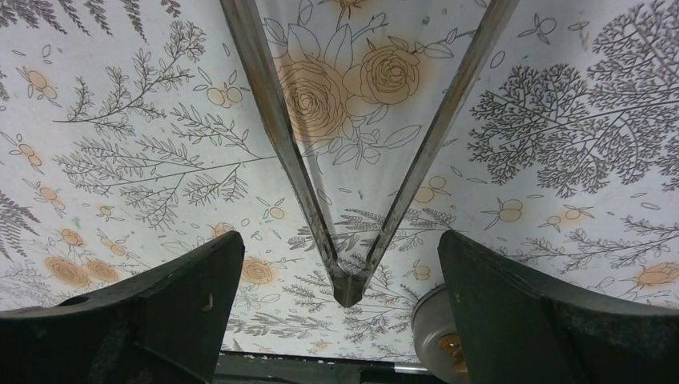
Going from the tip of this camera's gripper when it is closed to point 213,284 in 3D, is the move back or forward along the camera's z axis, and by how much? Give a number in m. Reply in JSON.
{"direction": "back", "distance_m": 0.034}

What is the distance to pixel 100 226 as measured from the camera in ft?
0.846

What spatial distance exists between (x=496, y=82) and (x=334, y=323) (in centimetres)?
21.2

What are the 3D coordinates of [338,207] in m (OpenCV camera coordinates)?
(-0.003, 0.007, 0.204)

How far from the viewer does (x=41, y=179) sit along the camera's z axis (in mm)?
238

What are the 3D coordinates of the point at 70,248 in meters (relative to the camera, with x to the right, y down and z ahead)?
(-0.224, 0.043, 0.282)

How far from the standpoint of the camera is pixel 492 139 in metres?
0.163

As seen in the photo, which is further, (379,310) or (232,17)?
(379,310)

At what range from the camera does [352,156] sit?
18.2cm

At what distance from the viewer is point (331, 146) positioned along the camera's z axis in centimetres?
18.0

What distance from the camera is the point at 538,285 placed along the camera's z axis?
3.34 inches

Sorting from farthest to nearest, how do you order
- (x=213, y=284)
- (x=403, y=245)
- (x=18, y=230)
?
(x=18, y=230), (x=403, y=245), (x=213, y=284)

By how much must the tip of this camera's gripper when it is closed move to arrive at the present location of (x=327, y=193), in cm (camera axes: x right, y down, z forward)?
(-0.8, -2.0, 5.0)

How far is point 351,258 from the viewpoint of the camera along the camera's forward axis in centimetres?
22.8

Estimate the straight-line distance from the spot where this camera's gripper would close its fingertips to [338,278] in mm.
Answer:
101

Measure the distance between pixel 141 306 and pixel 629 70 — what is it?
7.25 inches

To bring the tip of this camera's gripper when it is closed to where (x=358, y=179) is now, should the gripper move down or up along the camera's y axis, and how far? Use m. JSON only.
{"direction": "up", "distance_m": 0.027}

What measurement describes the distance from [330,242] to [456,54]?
0.131 m

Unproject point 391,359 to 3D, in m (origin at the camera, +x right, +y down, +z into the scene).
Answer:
(0.042, 0.140, 0.294)

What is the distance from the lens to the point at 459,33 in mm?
139

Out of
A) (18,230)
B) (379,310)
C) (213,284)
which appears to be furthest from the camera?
(18,230)

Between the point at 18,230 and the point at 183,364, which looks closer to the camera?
the point at 183,364

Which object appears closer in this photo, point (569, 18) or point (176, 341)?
point (176, 341)

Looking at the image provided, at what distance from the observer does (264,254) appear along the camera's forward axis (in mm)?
242

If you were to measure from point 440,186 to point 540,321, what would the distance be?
114mm

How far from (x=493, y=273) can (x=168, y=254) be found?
0.794 feet

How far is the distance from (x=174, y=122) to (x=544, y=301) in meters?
0.189
